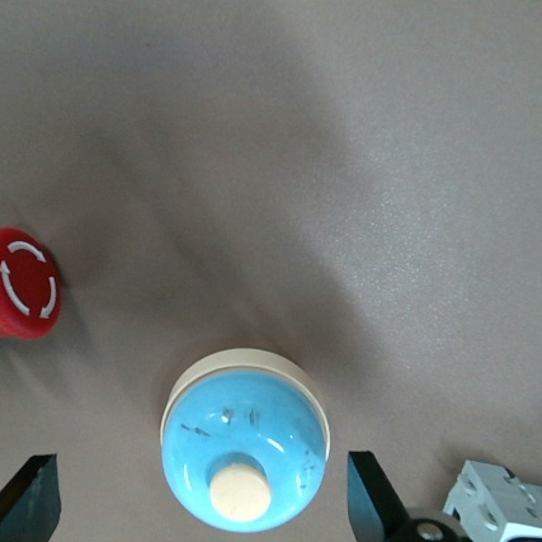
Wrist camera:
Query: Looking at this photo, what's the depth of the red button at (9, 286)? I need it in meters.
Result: 0.154 m
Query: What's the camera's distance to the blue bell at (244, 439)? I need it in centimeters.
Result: 15.7 cm
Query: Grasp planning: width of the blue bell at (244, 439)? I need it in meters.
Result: 0.060 m
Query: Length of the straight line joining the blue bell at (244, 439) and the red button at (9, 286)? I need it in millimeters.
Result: 89 mm
